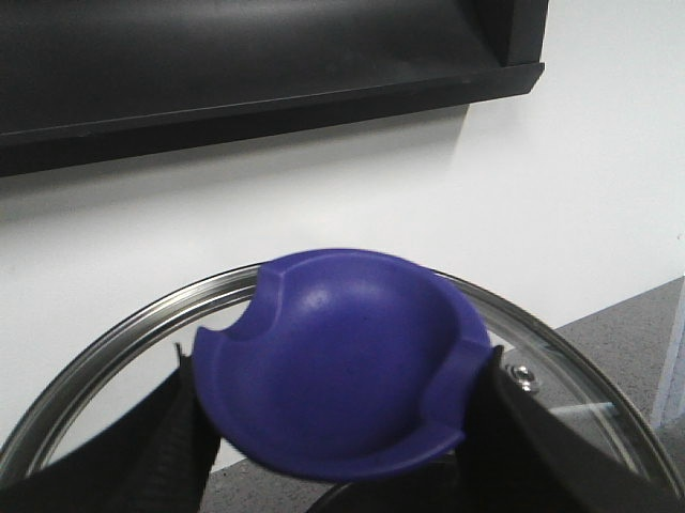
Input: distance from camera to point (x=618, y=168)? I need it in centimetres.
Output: 59.1
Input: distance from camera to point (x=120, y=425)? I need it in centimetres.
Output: 8.6
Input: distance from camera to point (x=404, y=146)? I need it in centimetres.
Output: 45.4
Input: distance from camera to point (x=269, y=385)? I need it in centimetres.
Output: 10.7
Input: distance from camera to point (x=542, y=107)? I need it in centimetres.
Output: 50.8
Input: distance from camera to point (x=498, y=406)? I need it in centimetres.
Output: 10.0
